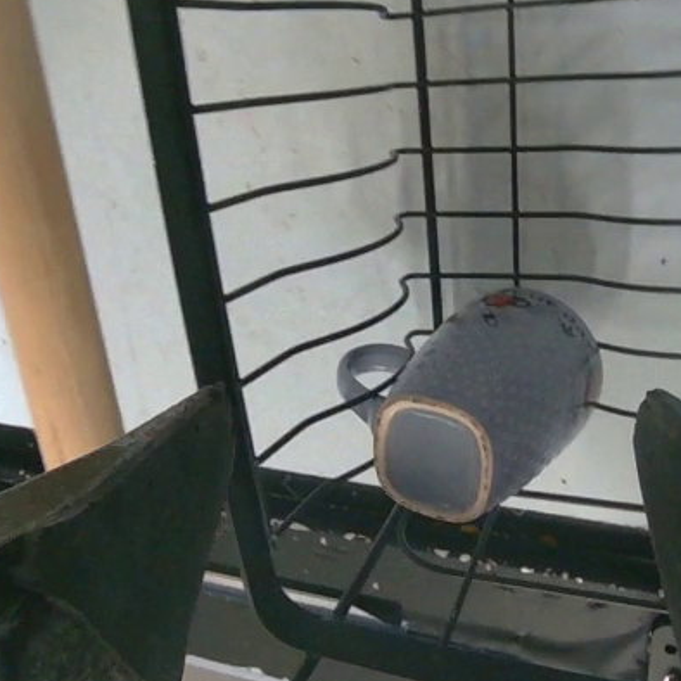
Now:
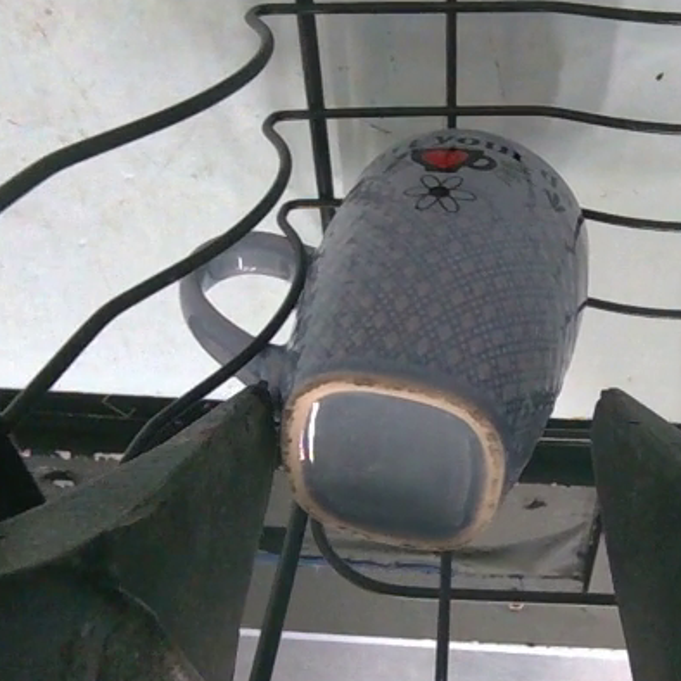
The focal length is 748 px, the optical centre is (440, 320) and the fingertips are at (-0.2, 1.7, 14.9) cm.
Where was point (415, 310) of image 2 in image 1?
[460, 379]
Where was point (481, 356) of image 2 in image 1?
[497, 408]
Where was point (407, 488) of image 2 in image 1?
[442, 474]
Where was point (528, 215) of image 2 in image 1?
[545, 335]
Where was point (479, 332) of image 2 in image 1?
[499, 396]
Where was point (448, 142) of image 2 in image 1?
[506, 292]
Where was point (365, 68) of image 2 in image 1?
[468, 250]
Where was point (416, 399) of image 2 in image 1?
[450, 415]
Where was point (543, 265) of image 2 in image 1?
[552, 366]
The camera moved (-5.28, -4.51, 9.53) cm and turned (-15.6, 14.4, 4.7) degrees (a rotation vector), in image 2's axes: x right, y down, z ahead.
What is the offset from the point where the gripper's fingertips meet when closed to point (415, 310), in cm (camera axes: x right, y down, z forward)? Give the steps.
Same point in image 1: (460, 379)
Lens distortion: small
Corrected for the turn = (460, 379) rotated by (15.6, -14.4, -4.7) degrees = (263, 178)
Parallax in x = 263 - 415 = -152 px
Pixels from centre = 263 - 440 = -177 px
Depth = (focal length * move right - pixels from centre * move ahead) / parallax = (748 * (-5.28) - (-177) * 9.53) / (-152) = (-3949.44 - (-1686.81)) / (-152) = -2262.63 / (-152) = 14.9 cm
Right of the camera = (x - centre x) * depth / focal length = (415 - 440) * 14.9 / 748 = -0.5 cm
Down from the camera = (y - centre y) * depth / focal length = (310 - 320) * 14.9 / 748 = -0.2 cm
Offset = (right, down, depth) - fingertips = (-0.5, -0.2, 14.9) - (-0.2, 1.7, 14.9) = (-0.3, -1.9, 0.0) cm
If I closed now, would that point be between the fingertips? maybe
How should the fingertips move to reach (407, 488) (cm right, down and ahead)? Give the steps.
Same point in image 1: (442, 474)
Lens distortion: small
Corrected for the turn = (442, 474) rotated by (15.6, -14.4, -4.7) degrees = (255, 276)
Parallax in y = 276 - 488 = -212 px
Pixels from centre = 276 - 320 = -44 px
Depth = (focal length * move down - pixels from centre * move ahead) / parallax = (748 * (-4.51) - (-44) * 9.53) / (-212) = (-3373.48 - (-419.32)) / (-212) = -2954.16 / (-212) = 13.9 cm
Right of the camera = (x - centre x) * depth / focal length = (407 - 440) * 13.9 / 748 = -0.6 cm
Down from the camera = (y - centre y) * depth / focal length = (488 - 320) * 13.9 / 748 = 3.1 cm
Offset = (right, down, depth) - fingertips = (-0.6, 3.1, 13.9) - (-0.2, 1.7, 14.9) = (-0.4, 1.4, -1.0) cm
If I closed now, would that point be between the fingertips? yes
